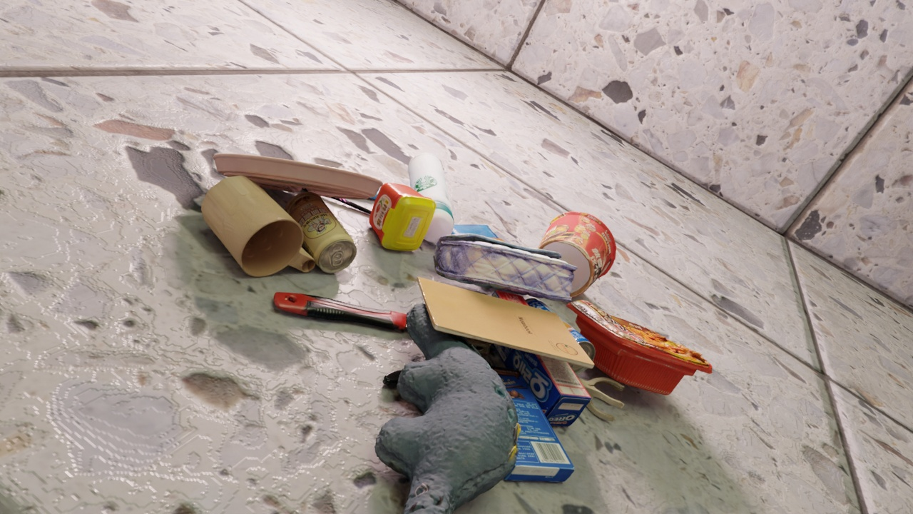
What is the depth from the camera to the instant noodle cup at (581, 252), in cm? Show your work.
Edge pixels: (558, 215), (599, 277)
Physical size parallel to the image plane ≈ 13.0 cm
Apparent size = √((599 - 558)² + (277 - 215)²) = 74 px
Focal length ≈ 650 px
Distance from the camera = focal length · physical size / apparent size = 650 · 13.0 / 74 = 114.2 cm
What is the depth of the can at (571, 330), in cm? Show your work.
Edge pixels: (533, 297), (583, 370)
Physical size parallel to the image plane ≈ 12.6 cm
Apparent size = √((583 - 533)² + (370 - 297)²) = 88 px
Distance from the camera = focal length · physical size / apparent size = 650 · 12.6 / 88 = 93.1 cm
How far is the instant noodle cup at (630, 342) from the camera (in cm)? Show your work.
Edge pixels: (567, 304), (712, 370)
Physical size parallel to the image plane ≈ 23.7 cm
Apparent size = √((712 - 567)² + (370 - 304)²) = 159 px
Distance from the camera = focal length · physical size / apparent size = 650 · 23.7 / 159 = 96.9 cm
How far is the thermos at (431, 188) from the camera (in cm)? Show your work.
Edge pixels: (418, 154), (437, 242)
Physical size parallel to the image plane ≈ 15.6 cm
Apparent size = √((437 - 418)² + (242 - 154)²) = 90 px
Distance from the camera = focal length · physical size / apparent size = 650 · 15.6 / 90 = 112.7 cm
